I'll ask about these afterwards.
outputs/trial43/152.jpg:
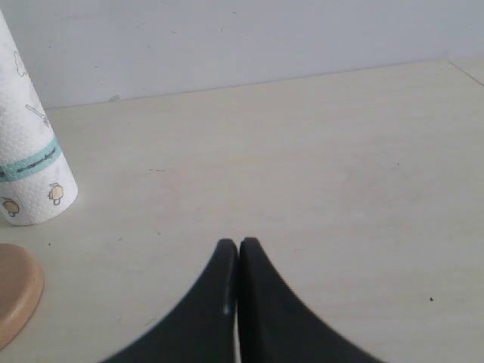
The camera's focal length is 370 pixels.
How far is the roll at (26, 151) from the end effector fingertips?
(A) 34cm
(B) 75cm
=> A
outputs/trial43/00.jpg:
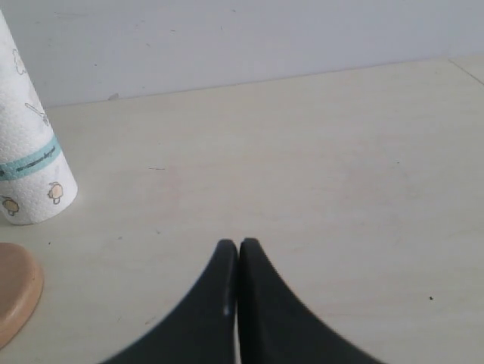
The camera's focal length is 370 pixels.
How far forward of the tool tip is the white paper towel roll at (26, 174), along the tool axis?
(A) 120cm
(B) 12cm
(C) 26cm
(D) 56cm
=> C
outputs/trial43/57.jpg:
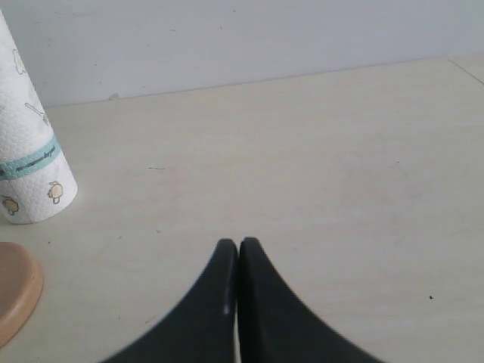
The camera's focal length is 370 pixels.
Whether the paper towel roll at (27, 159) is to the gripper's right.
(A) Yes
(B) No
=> B
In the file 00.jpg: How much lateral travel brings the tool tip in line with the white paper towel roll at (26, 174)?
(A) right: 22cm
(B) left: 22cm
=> B
